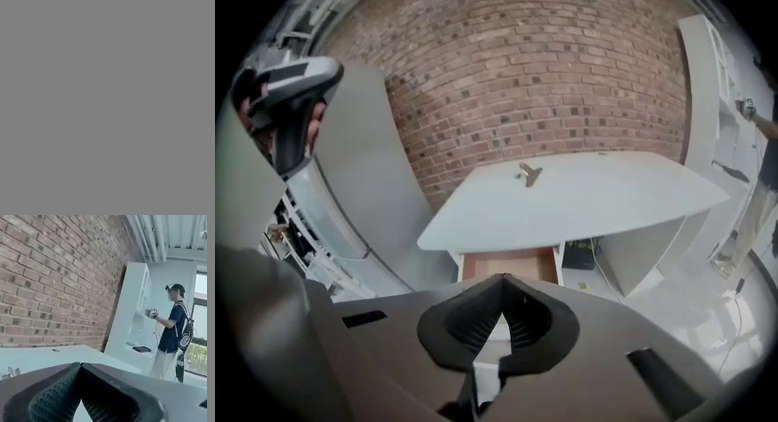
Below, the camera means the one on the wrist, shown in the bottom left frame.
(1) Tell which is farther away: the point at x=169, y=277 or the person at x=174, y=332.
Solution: Probably the point at x=169, y=277.
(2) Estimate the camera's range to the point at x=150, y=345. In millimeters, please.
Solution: It's 2714 mm away.
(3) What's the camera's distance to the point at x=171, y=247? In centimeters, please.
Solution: 263.6 cm, roughly.
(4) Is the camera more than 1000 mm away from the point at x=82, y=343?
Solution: yes
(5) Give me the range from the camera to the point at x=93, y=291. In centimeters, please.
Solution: 131.9 cm.
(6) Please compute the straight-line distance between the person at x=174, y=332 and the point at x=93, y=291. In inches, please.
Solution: That's roughly 47.0 in.
